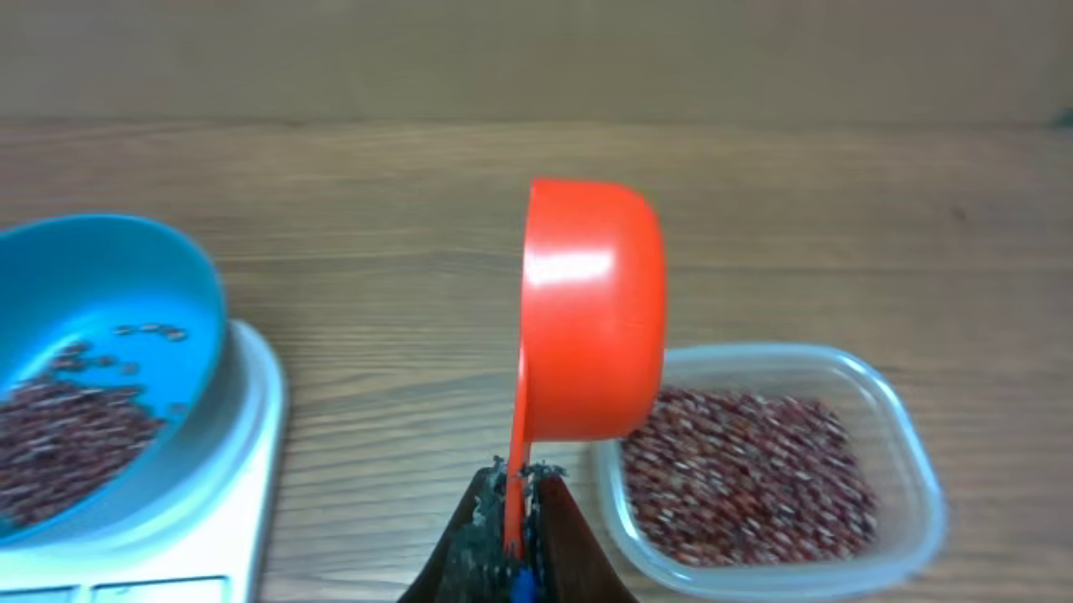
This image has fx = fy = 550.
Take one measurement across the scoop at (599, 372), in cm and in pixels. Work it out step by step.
True size: about 3.0 cm
Edge pixels: (518, 366), (659, 377)
Size in the image = sqrt((659 - 518)^2 + (377 - 366)^2) = 141 px
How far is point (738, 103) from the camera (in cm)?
48.6
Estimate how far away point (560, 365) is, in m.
0.11
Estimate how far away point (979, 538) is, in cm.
31.1
